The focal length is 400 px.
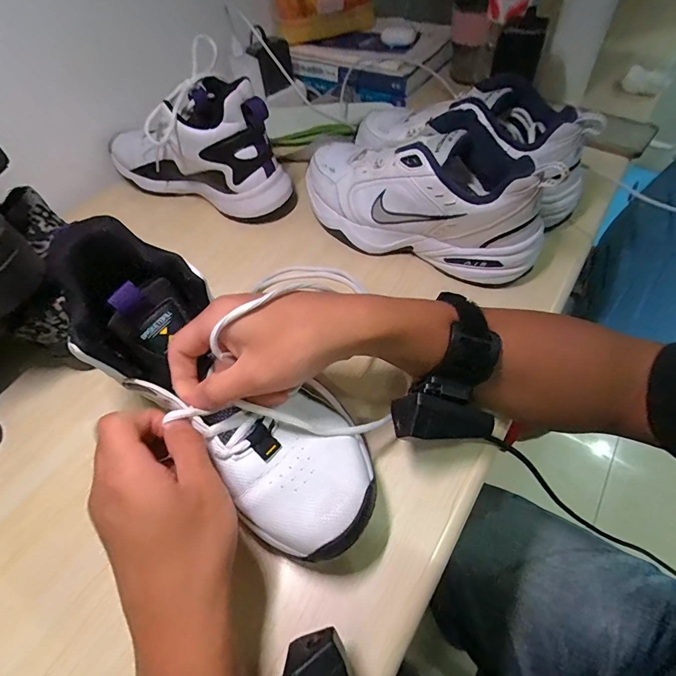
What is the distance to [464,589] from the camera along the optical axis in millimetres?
466

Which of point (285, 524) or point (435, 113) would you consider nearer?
point (285, 524)

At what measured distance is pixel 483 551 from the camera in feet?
1.532

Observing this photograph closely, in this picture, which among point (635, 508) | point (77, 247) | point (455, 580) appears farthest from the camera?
point (635, 508)

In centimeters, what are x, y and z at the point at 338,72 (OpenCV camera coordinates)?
(0.0, -43.7, 66.0)

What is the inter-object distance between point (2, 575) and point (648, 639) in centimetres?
55.1

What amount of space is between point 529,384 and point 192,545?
9.38 inches

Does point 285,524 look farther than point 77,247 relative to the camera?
No

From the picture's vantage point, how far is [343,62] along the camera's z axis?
2.129 feet

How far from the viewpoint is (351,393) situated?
34.5cm

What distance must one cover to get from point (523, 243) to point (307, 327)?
0.788ft

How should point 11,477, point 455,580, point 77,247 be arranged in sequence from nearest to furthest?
point 77,247, point 11,477, point 455,580

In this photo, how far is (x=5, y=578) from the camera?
0.289 m

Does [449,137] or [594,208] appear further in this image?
[594,208]

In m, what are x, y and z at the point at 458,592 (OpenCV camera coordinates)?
(0.141, 0.297, 0.469)

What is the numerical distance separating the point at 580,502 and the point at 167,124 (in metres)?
0.749

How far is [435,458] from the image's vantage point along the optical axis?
310 millimetres

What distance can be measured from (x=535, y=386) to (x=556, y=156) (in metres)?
0.241

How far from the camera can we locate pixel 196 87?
0.442m

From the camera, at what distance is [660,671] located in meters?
0.357

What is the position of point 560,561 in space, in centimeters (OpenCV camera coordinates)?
(24.5, 24.6, 44.2)

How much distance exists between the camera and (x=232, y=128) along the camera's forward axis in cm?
41.4

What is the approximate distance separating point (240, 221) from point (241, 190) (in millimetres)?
47
